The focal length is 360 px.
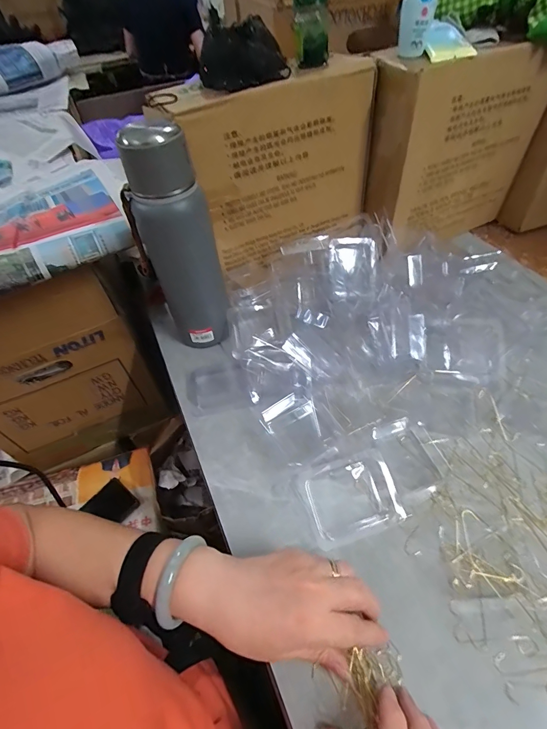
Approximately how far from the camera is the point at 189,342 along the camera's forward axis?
53.9 centimetres

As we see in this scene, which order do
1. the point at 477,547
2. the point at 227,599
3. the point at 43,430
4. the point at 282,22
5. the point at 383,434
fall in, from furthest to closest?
the point at 43,430
the point at 282,22
the point at 383,434
the point at 477,547
the point at 227,599

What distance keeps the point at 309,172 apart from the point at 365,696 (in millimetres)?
586

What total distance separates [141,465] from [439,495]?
0.542 meters

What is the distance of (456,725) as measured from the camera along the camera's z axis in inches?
10.41

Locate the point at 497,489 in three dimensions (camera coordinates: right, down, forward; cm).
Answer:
(23.2, 13.0, 37.2)

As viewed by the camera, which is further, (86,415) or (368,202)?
(86,415)

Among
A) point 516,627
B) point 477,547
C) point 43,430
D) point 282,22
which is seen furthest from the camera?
point 43,430

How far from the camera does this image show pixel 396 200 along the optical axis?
0.545 meters

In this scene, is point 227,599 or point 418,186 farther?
point 418,186

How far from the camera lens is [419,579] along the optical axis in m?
0.327

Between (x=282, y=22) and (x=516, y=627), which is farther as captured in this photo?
(x=282, y=22)

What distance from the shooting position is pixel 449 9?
50.2 centimetres

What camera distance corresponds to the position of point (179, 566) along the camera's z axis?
284mm

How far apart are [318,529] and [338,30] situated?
762 mm

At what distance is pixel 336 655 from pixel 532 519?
232 millimetres

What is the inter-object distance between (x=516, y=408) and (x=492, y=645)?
25.0cm

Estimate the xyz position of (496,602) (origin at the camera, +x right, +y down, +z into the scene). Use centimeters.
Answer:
(19.2, 20.6, 30.9)

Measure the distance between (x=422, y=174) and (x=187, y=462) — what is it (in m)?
0.670

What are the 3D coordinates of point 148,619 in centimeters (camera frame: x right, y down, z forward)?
(-10.6, 21.7, 30.4)

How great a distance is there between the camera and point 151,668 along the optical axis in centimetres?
25.0

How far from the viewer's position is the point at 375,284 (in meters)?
0.568

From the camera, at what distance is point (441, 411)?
434mm
